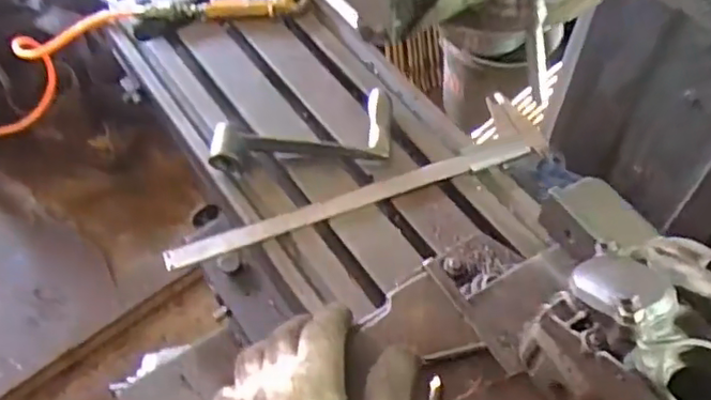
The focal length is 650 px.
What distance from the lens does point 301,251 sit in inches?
23.80

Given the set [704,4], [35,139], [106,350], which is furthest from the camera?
[35,139]

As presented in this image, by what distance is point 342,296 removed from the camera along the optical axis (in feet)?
1.894

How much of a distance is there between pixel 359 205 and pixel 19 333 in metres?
1.149

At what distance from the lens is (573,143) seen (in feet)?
2.514

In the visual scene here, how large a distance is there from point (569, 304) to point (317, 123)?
408 millimetres

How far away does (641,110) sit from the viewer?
68.1 cm

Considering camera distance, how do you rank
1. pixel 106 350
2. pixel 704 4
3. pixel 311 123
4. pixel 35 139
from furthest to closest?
pixel 35 139, pixel 106 350, pixel 311 123, pixel 704 4

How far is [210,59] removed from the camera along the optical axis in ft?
2.454

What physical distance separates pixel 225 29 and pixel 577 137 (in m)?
0.432

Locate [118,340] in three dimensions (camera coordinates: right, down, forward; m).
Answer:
(-0.525, 0.311, 1.441)

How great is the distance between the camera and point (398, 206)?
2.050 feet

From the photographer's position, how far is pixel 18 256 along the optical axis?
1.566 m

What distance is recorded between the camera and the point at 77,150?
164.2 cm

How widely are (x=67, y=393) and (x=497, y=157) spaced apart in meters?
1.141

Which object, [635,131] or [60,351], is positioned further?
[60,351]

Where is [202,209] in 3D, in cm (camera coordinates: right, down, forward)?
(-18.6, 1.1, 79.4)

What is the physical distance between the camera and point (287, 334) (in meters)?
0.395

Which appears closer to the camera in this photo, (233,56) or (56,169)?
(233,56)

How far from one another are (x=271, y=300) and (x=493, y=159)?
0.266 meters

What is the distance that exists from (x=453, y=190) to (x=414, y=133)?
0.087 m

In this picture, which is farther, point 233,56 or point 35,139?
point 35,139

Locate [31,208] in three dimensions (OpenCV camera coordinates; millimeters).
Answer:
(-797, 20, 1603)
